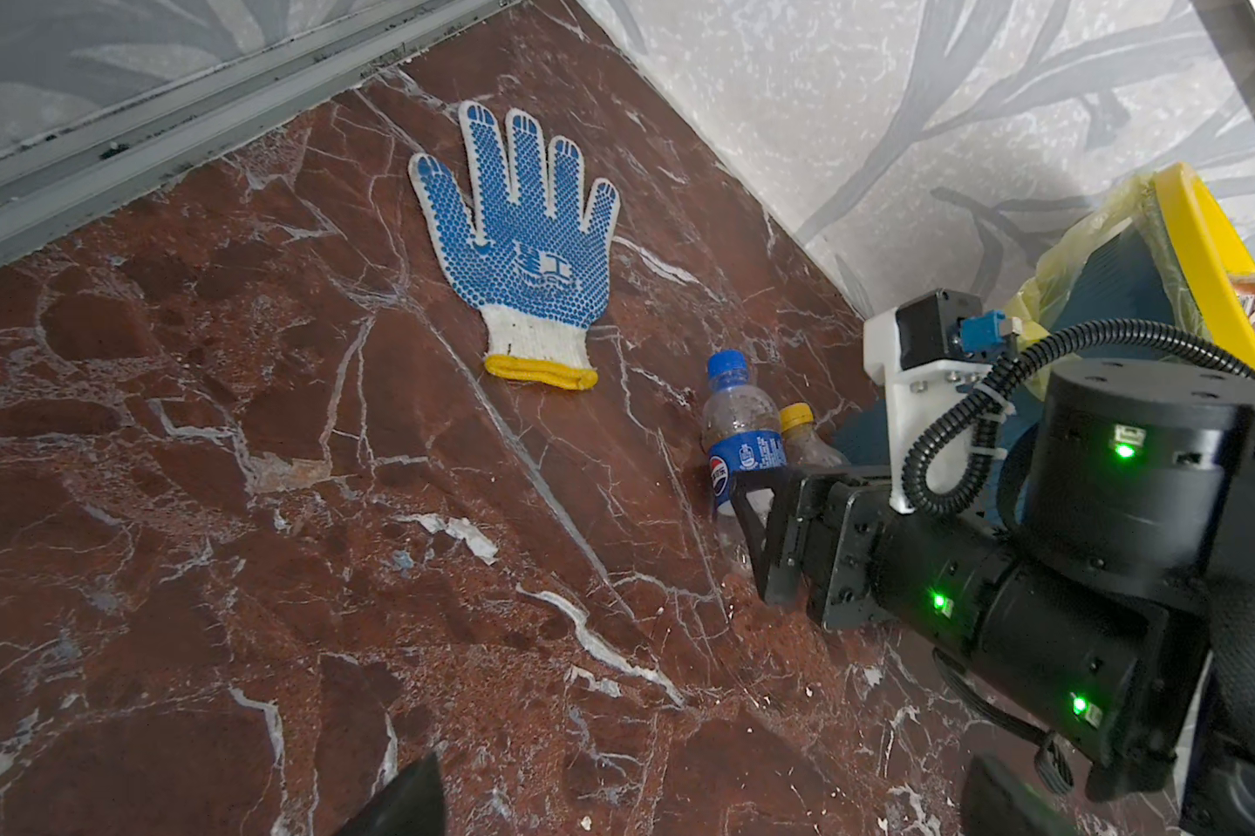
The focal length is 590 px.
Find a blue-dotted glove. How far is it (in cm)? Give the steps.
Location: (527, 260)
Endpoints: (431, 234), (608, 255)
Apparent size = √((608 − 431)² + (255 − 234)²) = 178 px
Physical size ≈ 12.5 cm
Distance from the camera = focal length × physical size ÷ apparent size = 590 × 12.5 ÷ 178 = 41.4 cm
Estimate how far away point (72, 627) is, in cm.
22.7
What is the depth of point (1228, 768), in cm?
16.2
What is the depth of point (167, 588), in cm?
24.7
